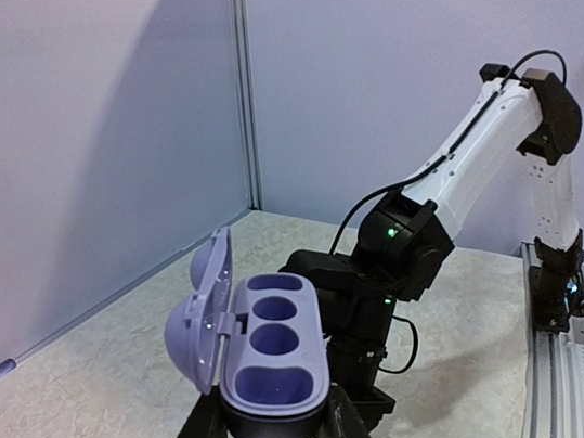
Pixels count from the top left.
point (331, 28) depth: 78.7 centimetres
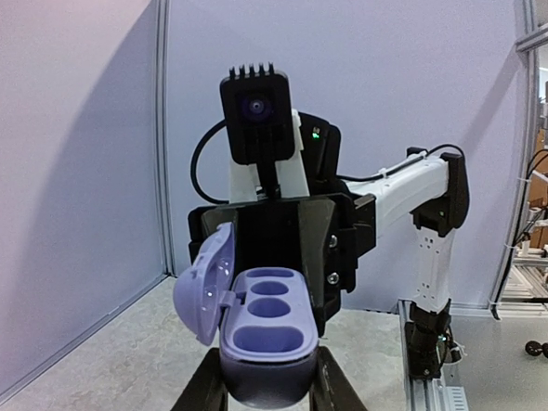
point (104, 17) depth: 60.6 centimetres
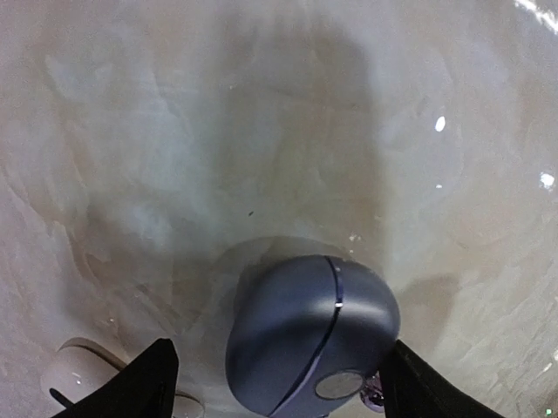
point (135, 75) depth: 6.9 centimetres
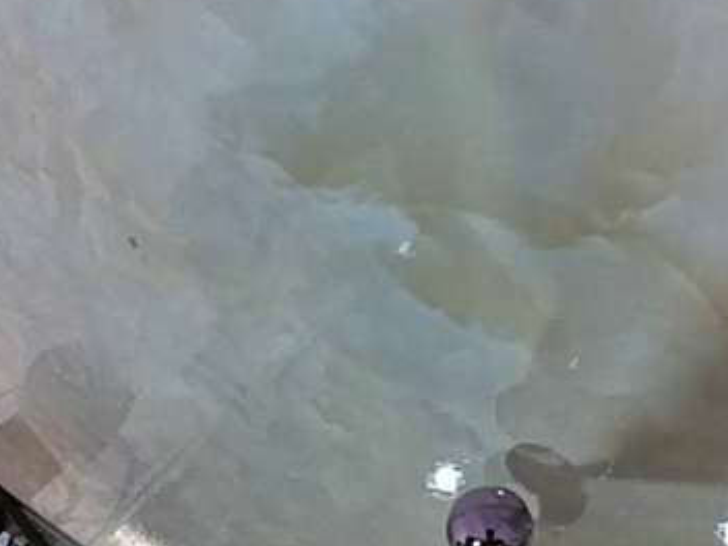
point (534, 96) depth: 7.5 centimetres
